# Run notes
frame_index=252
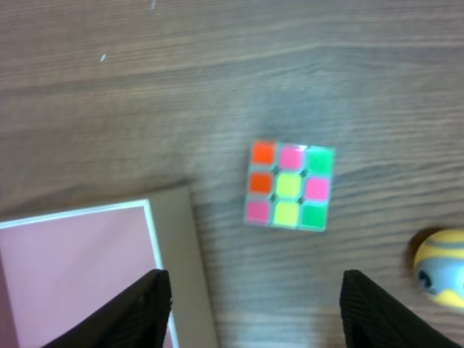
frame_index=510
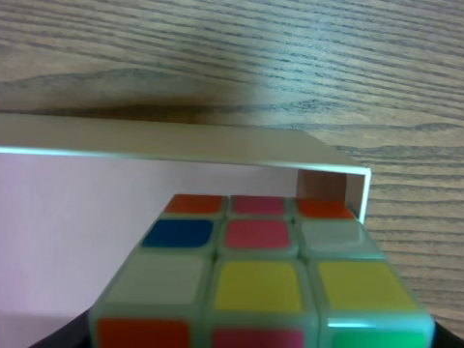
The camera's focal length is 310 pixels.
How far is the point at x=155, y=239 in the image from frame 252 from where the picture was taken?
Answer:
18.6 cm.
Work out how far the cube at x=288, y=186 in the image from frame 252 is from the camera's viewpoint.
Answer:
20.7 cm.
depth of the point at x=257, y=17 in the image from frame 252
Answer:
26.0 cm.
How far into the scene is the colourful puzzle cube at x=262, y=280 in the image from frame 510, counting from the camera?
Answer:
6.3 cm.
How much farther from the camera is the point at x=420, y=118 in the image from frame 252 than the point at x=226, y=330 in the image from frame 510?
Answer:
19.2 cm.
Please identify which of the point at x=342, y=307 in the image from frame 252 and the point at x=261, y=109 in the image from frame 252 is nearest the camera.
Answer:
The point at x=342, y=307 in the image from frame 252.
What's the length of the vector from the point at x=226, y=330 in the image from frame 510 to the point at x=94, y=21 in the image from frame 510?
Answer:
16.7 cm.
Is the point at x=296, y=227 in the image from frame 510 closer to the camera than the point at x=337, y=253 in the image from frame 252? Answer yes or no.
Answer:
Yes.
